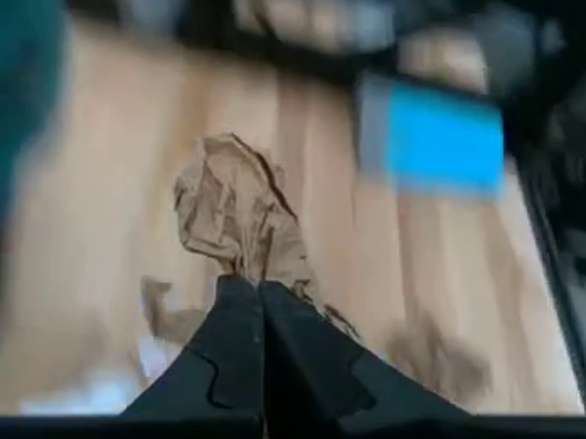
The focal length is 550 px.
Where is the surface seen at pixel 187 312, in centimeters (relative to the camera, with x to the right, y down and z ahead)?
(-7.7, 6.7, 38.8)

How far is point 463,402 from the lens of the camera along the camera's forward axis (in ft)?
1.35

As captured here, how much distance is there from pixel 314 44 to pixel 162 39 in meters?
0.17

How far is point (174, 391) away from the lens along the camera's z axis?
2.44 inches

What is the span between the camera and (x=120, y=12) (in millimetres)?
553

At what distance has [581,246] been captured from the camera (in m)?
0.75

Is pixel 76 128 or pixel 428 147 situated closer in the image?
pixel 76 128

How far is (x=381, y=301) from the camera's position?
450mm

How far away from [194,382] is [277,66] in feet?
1.79

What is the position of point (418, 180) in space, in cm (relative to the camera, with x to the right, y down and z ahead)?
(11.9, -3.8, 55.4)

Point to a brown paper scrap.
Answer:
[239,217]

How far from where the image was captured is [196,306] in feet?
1.28

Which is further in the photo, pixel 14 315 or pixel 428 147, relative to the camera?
pixel 428 147

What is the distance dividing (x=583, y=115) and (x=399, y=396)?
0.71m

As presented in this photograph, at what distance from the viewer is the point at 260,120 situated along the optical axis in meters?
0.54

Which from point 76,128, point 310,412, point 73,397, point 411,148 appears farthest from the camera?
point 411,148

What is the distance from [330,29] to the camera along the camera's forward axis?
0.66 m

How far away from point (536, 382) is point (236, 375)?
1.450ft
